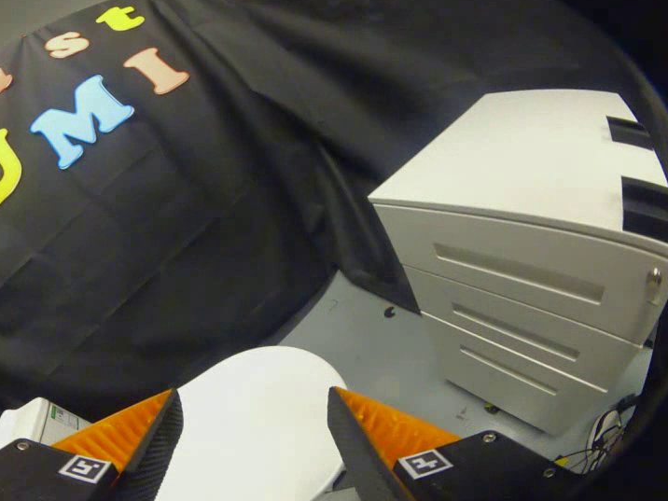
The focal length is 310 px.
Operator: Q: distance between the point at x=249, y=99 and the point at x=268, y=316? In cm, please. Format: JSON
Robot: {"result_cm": 99.2}
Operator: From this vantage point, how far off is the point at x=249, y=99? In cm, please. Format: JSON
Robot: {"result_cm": 99.5}
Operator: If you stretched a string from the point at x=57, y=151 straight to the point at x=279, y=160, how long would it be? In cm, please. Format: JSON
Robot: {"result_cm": 84.8}
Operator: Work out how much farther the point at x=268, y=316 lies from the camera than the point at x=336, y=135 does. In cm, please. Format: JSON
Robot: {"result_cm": 27.2}
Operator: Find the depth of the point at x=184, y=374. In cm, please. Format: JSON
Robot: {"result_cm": 98.4}
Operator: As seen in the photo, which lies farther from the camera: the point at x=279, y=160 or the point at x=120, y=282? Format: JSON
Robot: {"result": "point at x=279, y=160"}
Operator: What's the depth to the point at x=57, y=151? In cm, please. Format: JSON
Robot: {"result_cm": 68.5}
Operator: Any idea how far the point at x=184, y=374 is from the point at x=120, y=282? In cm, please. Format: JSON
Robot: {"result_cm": 48.4}
